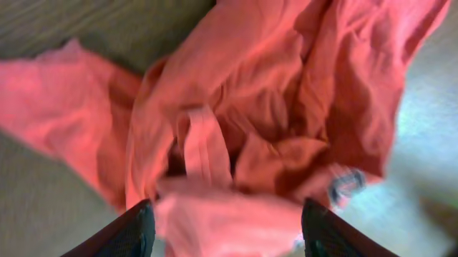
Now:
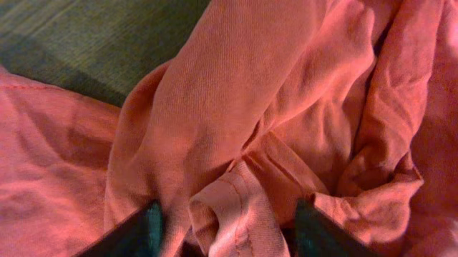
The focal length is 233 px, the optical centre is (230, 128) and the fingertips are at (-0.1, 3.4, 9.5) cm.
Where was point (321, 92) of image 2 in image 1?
[265, 82]
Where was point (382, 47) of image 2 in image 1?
[308, 59]
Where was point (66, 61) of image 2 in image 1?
[114, 48]
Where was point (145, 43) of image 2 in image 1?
[160, 42]
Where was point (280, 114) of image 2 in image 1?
[237, 89]
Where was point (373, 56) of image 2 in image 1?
[301, 64]
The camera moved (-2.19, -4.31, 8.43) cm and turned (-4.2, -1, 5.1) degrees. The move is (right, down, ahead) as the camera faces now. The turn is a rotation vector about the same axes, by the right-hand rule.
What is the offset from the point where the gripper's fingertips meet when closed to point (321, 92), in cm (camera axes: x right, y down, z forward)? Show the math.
Same point in image 1: (265, 82)
Lens distortion: small
Corrected for the turn = (265, 82) rotated by (4.2, 1, -5.1) degrees = (265, 61)
Shift in x = 265 - 321 = -56 px
Pixels from centre = 265 - 230 = 35 px
Depth = (focal length * move right - pixels from centre * move ahead) / shift = (233 * (-2.19) - 35 * 8.43) / (-56) = (-510.27 - 295.05) / (-56) = -805.32 / (-56) = 14.4 cm
Right of the camera = (x - centre x) * depth / focal length = (321 - 230) * 14.4 / 233 = 5.6 cm
Down from the camera = (y - centre y) * depth / focal length = (92 - 128) * 14.4 / 233 = -2.2 cm
Offset = (right, down, depth) - fingertips = (5.6, -2.2, 14.4) - (-0.1, 3.4, 9.5) = (5.7, -5.6, 4.9) cm
Would the fingertips close on that exact spot? no
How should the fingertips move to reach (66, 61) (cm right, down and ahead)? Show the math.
Same point in image 1: (114, 48)
Lens distortion: small
Corrected for the turn = (114, 48) rotated by (4.2, 1, -5.1) degrees = (109, 40)
Shift in x = 109 - 66 = 43 px
Pixels from centre = 109 - 230 = -121 px
Depth = (focal length * move right - pixels from centre * move ahead) / shift = (233 * (-2.19) - (-121) * 8.43) / 43 = (-510.27 - (-1020.03)) / 43 = 509.76 / 43 = 11.9 cm
Right of the camera = (x - centre x) * depth / focal length = (66 - 230) * 11.9 / 233 = -8.4 cm
Down from the camera = (y - centre y) * depth / focal length = (61 - 128) * 11.9 / 233 = -3.4 cm
Offset = (right, down, depth) - fingertips = (-8.4, -3.4, 11.9) - (-0.1, 3.4, 9.5) = (-8.3, -6.8, 2.4) cm
Would the fingertips close on that exact spot? no
